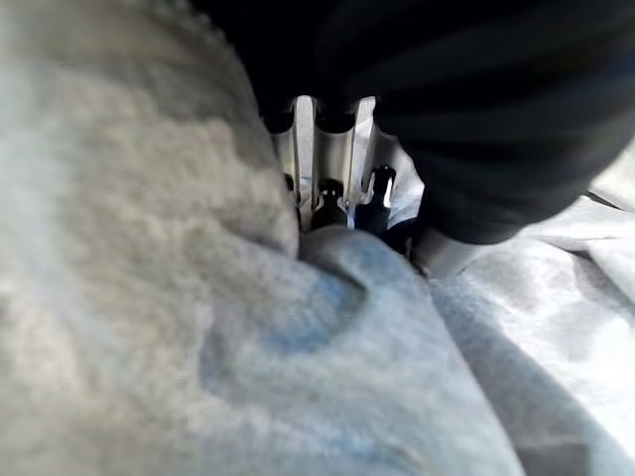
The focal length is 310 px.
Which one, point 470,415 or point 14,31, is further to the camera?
point 470,415

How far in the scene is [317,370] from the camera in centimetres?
6.4

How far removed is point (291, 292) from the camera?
0.070 meters

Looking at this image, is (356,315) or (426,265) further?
(426,265)

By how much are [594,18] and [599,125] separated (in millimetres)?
17

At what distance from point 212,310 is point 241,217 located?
0.021 meters

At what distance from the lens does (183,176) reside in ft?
0.204

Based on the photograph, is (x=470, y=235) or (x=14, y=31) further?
(x=470, y=235)

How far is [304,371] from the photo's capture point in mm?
64

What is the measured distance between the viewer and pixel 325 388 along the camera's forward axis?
6.3 centimetres

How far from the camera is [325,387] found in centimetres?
6.4

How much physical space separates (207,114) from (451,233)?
0.063 meters

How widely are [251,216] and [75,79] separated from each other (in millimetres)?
38

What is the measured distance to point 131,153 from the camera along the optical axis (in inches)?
2.25

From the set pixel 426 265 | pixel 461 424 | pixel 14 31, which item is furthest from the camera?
pixel 426 265

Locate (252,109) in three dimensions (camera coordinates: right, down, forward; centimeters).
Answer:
(-1.8, -3.7, 7.8)

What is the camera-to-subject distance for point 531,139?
5.3 centimetres

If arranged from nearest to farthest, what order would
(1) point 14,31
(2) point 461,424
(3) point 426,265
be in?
(1) point 14,31 → (2) point 461,424 → (3) point 426,265

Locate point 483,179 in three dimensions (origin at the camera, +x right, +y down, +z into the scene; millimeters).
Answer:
(32, -15, 62)

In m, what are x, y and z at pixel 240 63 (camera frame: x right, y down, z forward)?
(-0.019, -0.043, 0.070)

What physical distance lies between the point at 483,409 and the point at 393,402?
0.021 meters

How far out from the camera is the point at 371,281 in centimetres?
7.6
